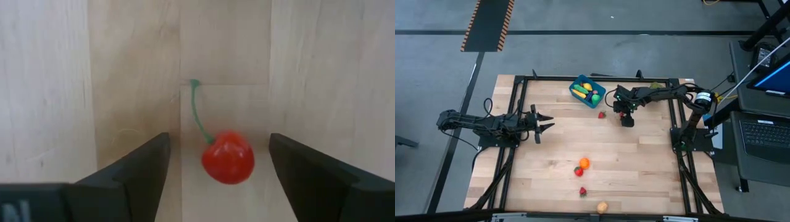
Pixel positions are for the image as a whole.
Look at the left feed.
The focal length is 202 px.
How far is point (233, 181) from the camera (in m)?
0.099
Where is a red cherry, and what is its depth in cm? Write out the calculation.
Pixel: (228, 156)
Opposite edges: (214, 178), (245, 140)
Apparent span = √((245 - 214)² + (178 - 140)²) = 49 px
Physical span ≈ 2.4 cm
Distance from the camera = focal length × physical span / apparent span = 202 × 2.4 / 49 = 9.9 cm
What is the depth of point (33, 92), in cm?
10.7
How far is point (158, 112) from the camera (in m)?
0.109
